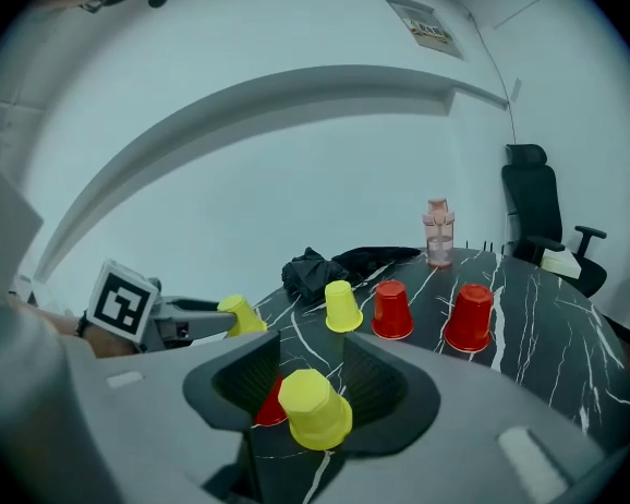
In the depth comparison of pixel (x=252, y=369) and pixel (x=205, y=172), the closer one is pixel (x=252, y=369).
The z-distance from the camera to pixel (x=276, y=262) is 74 cm.
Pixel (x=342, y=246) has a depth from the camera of 75 cm.
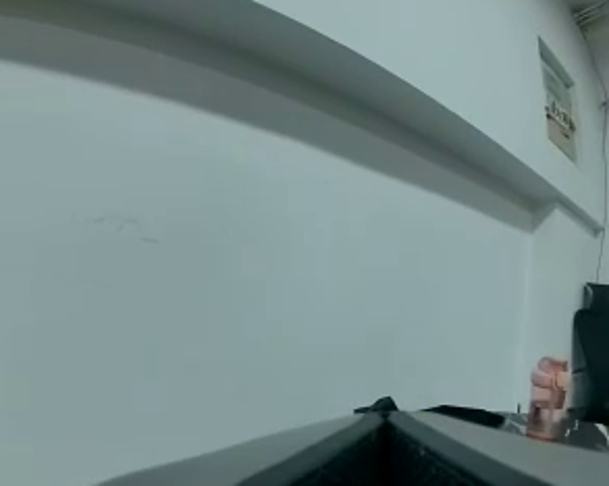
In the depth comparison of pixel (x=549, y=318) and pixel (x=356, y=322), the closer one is pixel (x=356, y=322).
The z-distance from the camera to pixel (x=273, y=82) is 67 cm.
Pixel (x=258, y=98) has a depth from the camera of 66 cm.
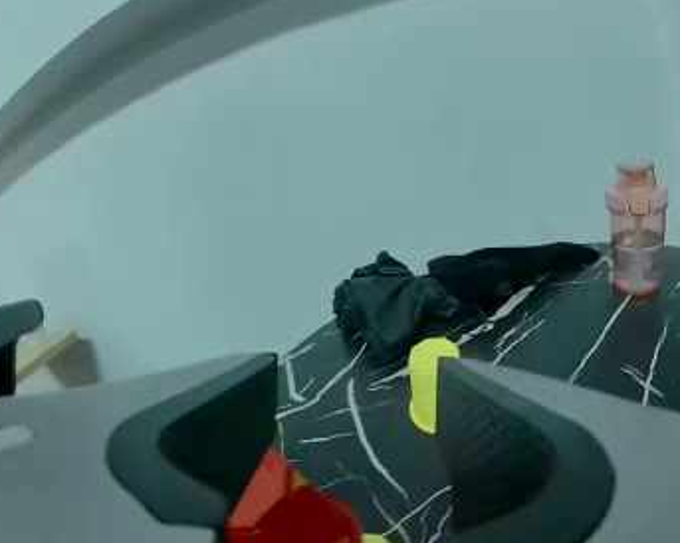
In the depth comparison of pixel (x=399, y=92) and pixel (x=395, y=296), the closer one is pixel (x=395, y=296).
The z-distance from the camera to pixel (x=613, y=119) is 52 cm.
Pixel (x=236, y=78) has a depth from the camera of 59 cm.
